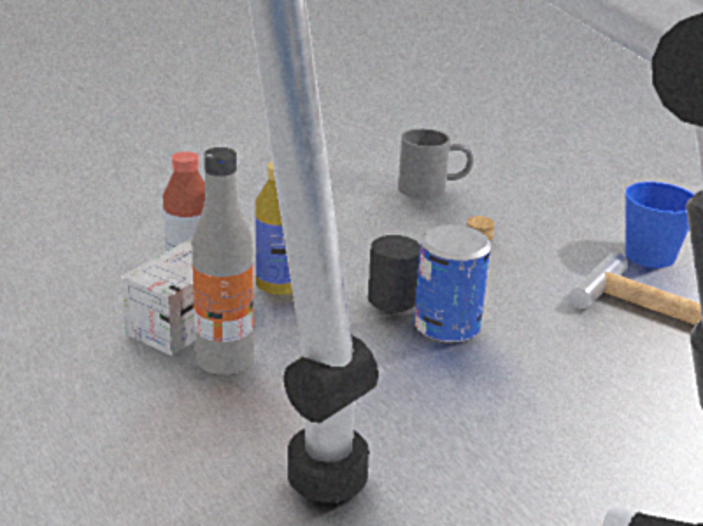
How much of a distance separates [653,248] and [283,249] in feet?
1.515

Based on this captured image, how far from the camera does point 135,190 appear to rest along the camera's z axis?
4.438ft

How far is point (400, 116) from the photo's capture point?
1.646 metres

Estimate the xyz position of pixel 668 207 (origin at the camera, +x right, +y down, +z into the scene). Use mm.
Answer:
(406, -71, 1244)

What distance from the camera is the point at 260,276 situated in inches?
44.23

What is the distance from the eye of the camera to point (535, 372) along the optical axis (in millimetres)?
1012

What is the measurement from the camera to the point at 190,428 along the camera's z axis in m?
0.910

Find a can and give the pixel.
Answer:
(451, 283)

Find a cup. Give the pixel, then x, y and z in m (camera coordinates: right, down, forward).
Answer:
[656,228], at (0.371, -0.042, 1.183)

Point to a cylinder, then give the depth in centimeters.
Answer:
[393,272], 107.5 centimeters

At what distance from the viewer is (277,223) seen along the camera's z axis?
107.9cm

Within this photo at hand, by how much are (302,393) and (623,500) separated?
29.9 centimetres

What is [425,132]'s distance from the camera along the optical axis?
1.386 metres

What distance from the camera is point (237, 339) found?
0.971 m

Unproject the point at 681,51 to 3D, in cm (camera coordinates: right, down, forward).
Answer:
(15.8, -10.1, 46.3)
